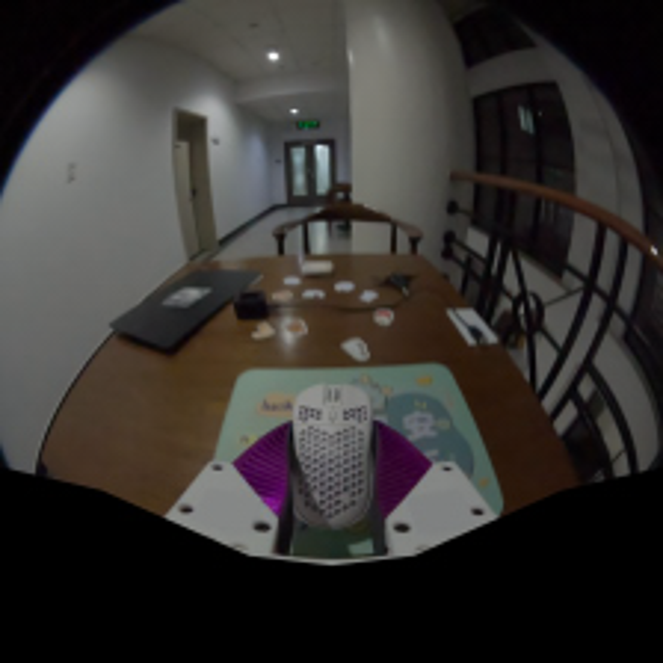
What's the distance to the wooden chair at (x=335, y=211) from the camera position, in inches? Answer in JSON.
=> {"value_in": 50}
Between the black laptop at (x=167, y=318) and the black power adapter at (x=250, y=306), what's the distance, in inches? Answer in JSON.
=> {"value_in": 7}
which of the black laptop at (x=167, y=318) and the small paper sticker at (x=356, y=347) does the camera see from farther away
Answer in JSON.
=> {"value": "black laptop"}
